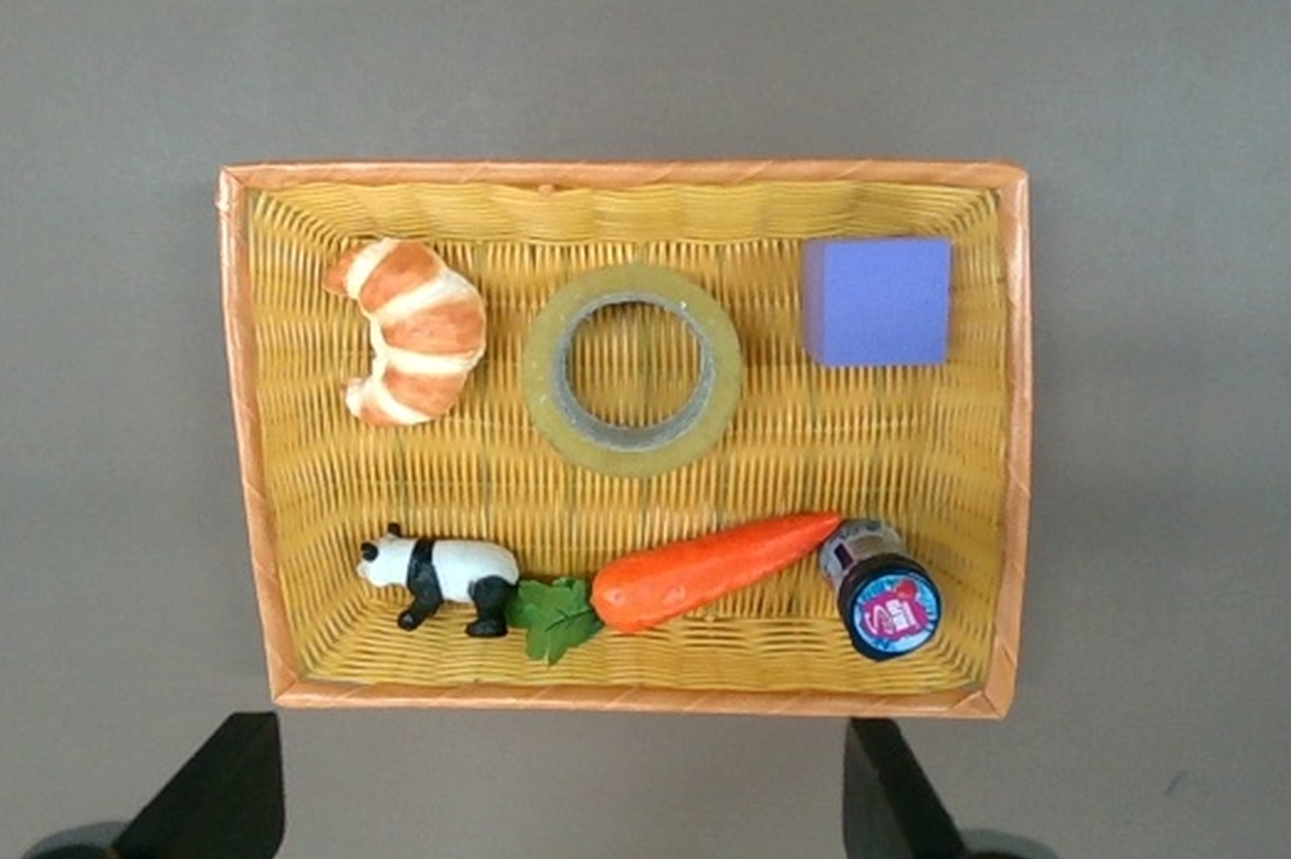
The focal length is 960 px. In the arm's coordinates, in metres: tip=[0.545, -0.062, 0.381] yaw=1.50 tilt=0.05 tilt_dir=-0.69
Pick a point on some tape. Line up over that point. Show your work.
Tape: pixel (601, 445)
Going straight down, the gripper lands at: (623, 448)
Error right in the picture ≈ -0.011 m
Error up in the picture ≈ 0.002 m
Picture right, in the arm's axes = (cos(yaw), sin(yaw)) = (cos(1.50), sin(1.50)) = (0.071, 0.997)
Picture up, in the arm's axes = (-sin(yaw), cos(yaw)) = (-0.997, 0.071)
Move = error right × picture right + error up × picture up = -0.011 × (0.071, 0.997) + 0.002 × (-0.997, 0.071) = (-0.003, -0.011) m
Target = tip + move = (0.545, -0.062) + (-0.003, -0.011) = (0.542, -0.073) m
Distance to move = √((-0.003)² + (-0.011)²) = 0.011 m
Lined up before moving (within 0.02 m)? 0.011 < 0.02, so yes
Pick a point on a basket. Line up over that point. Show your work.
Basket: pixel (919, 450)
Going straight down, the gripper lands at: (623, 448)
Error right in the picture ≈ 0.164 m
Error up in the picture ≈ -0.010 m
Picture right, in the arm's axes = (cos(yaw), sin(yaw)) = (cos(1.50), sin(1.50)) = (0.071, 0.997)
Picture up, in the arm's axes = (-sin(yaw), cos(yaw)) = (-0.997, 0.071)
Move = error right × picture right + error up × picture up = 0.164 × (0.071, 0.997) + (-0.010) × (-0.997, 0.071) = (0.022, 0.163) m
Target = tip + move = (0.545, -0.062) + (0.022, 0.163) = (0.567, 0.101) m
Distance to move = √(0.022² + 0.163²) = 0.164 m
Lined up before moving (within 0.02 m)? 0.164 ≥ 0.02, so no
